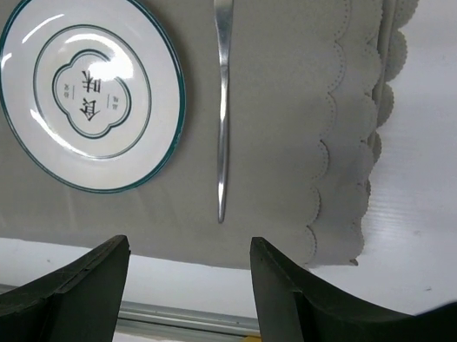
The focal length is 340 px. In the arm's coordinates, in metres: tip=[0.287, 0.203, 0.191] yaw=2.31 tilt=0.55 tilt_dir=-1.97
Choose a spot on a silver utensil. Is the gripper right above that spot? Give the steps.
Silver utensil: pixel (225, 34)
Where the gripper would land: (244, 155)
Offset right in the image ≈ -0.019 m
Offset up in the image ≈ 0.097 m
Image right, in the arm's axes = (cos(yaw), sin(yaw)) = (cos(2.31), sin(2.31)) = (-0.674, 0.739)
Image up, in the arm's axes = (-sin(yaw), cos(yaw)) = (-0.739, -0.674)
Move = offset right · image right + offset up · image up = -0.019 · (-0.674, 0.739) + 0.097 · (-0.739, -0.674) = (-0.059, -0.079) m
New position = tip + move = (0.287, 0.203) + (-0.059, -0.079) = (0.228, 0.124) m
Length of the move = √((-0.059)² + (-0.079)²) = 0.099 m
Lined up (within 0.02 m)? 0.099 ≥ 0.02, so no
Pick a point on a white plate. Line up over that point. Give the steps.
White plate: pixel (90, 81)
Where the gripper would land: (244, 155)
Offset right in the image ≈ -0.139 m
Offset up in the image ≈ 0.062 m
Image right, in the arm's axes = (cos(yaw), sin(yaw)) = (cos(2.31), sin(2.31)) = (-0.674, 0.739)
Image up, in the arm's axes = (-sin(yaw), cos(yaw)) = (-0.739, -0.674)
Move = offset right · image right + offset up · image up = -0.139 · (-0.674, 0.739) + 0.062 · (-0.739, -0.674) = (0.048, -0.145) m
New position = tip + move = (0.287, 0.203) + (0.048, -0.145) = (0.335, 0.058) m
Length of the move = √(0.048² + (-0.145)²) = 0.153 m
Lined up already (within 0.02 m)? 0.153 ≥ 0.02, so no
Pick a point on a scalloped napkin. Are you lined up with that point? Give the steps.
Scalloped napkin: pixel (307, 68)
Where the gripper would land: (244, 155)
Offset right in the image ≈ 0.046 m
Offset up in the image ≈ 0.072 m
Image right, in the arm's axes = (cos(yaw), sin(yaw)) = (cos(2.31), sin(2.31)) = (-0.674, 0.739)
Image up, in the arm's axes = (-sin(yaw), cos(yaw)) = (-0.739, -0.674)
Move = offset right · image right + offset up · image up = 0.046 · (-0.674, 0.739) + 0.072 · (-0.739, -0.674) = (-0.084, -0.015) m
New position = tip + move = (0.287, 0.203) + (-0.084, -0.015) = (0.203, 0.188) m
Length of the move = √((-0.084)² + (-0.015)²) = 0.085 m
Lined up (within 0.02 m)? 0.085 ≥ 0.02, so no
